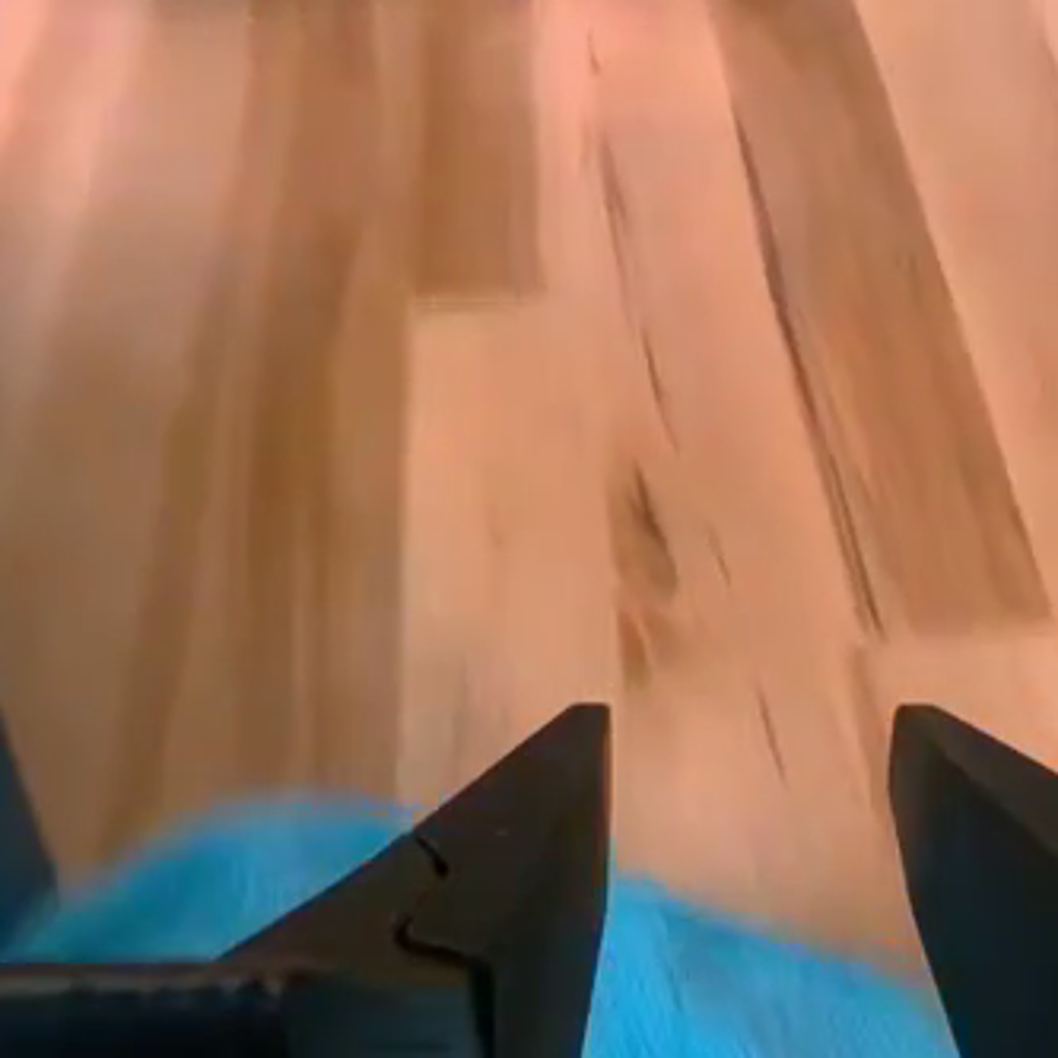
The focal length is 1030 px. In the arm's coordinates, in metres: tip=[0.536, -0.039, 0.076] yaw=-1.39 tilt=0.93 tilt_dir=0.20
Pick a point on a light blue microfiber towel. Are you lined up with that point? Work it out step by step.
Light blue microfiber towel: at (754, 1040)
Where the gripper would land if lowered straight down: (749, 940)
Gap right in the picture ≈ 0.000 m
Gap up in the picture ≈ -0.015 m
Picture right, in the arm's axes = (cos(yaw), sin(yaw)) = (cos(-1.39), sin(-1.39)) = (0.180, -0.984)
Picture up, in the arm's axes = (-sin(yaw), cos(yaw)) = (0.984, 0.180)
Move = gap right × picture right + gap up × picture up = 0.000 × (0.180, -0.984) + (-0.015) × (0.984, 0.180) = (-0.015, -0.003) m
New position = tip + move = (0.536, -0.039) + (-0.015, -0.003) = (0.521, -0.042) m
Length of the move = √((-0.015)² + (-0.003)²) = 0.015 m
Lined up (within 0.02 m)? 0.015 < 0.02, so yes
